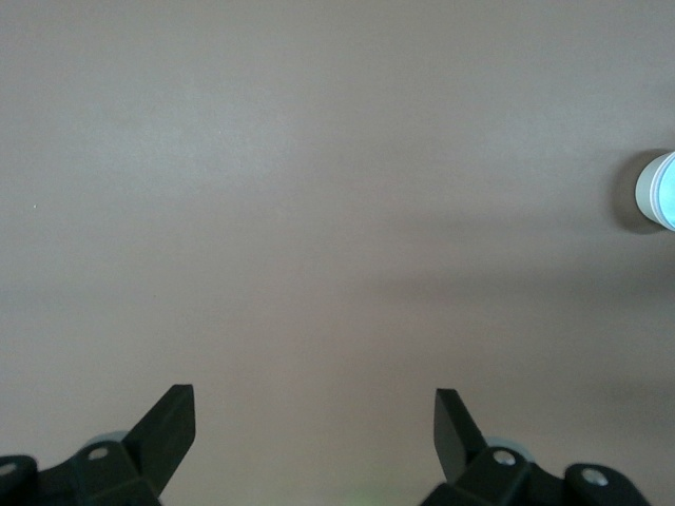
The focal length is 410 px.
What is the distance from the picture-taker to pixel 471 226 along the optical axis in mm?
589

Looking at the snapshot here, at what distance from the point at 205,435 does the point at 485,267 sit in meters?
0.509

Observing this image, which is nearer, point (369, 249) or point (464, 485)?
point (464, 485)

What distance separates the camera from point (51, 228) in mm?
585

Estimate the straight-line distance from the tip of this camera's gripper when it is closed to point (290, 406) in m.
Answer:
0.508

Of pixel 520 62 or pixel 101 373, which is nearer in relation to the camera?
pixel 520 62

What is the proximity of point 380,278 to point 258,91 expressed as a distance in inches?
12.27

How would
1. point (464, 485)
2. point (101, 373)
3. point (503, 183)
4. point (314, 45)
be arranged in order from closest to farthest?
point (464, 485), point (314, 45), point (503, 183), point (101, 373)

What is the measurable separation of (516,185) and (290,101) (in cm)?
33.7

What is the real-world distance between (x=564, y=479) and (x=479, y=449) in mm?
22

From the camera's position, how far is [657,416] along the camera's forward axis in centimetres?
63.8

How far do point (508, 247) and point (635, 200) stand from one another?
0.630 ft

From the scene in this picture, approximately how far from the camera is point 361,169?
1.881 ft

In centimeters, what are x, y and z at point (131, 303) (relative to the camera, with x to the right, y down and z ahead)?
(-31.2, 6.8, 60.6)

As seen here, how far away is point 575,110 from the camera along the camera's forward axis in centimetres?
56.0

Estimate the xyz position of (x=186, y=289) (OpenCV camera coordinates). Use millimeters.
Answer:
(-229, 47, 603)

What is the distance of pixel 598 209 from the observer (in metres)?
0.585

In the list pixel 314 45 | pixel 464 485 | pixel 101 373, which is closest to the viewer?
pixel 464 485

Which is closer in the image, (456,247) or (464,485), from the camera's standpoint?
(464,485)

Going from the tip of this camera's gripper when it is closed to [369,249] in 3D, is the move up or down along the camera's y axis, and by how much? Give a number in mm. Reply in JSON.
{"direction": "up", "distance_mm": 74}

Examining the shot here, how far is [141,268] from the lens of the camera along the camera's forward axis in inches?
23.49

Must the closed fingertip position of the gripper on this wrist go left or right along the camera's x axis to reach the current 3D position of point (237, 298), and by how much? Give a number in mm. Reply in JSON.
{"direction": "left", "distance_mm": 142}

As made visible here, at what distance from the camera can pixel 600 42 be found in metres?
0.544

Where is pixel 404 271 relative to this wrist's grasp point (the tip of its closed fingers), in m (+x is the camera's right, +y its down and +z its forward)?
(0.104, -0.042, 0.436)

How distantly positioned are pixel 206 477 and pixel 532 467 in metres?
0.688

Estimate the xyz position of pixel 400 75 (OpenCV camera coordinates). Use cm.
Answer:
(8.0, -24.7, 55.1)

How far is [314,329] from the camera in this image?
615 millimetres
